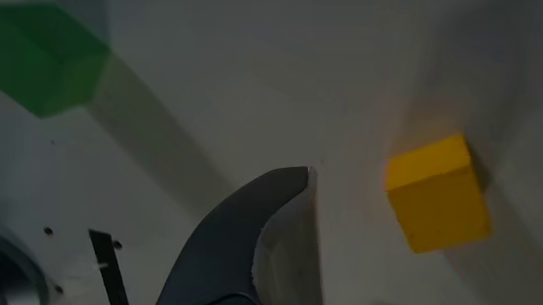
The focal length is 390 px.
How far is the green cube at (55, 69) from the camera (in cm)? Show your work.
Real size ≈ 5.8 cm
Opposite edges: (55, 6), (55, 114)
Size in the image = 114 - 6 = 108 px
Depth = focal length × real size / size in the image = 390 × 5.8 / 108 = 20.9 cm
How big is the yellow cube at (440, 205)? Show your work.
Real size ≈ 5.4 cm
Opposite edges: (420, 147), (454, 245)
Size in the image = √((454 - 420)² + (245 - 147)²) = 104 px
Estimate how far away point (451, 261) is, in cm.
23.9
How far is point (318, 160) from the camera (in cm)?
22.6
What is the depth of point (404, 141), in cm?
20.8
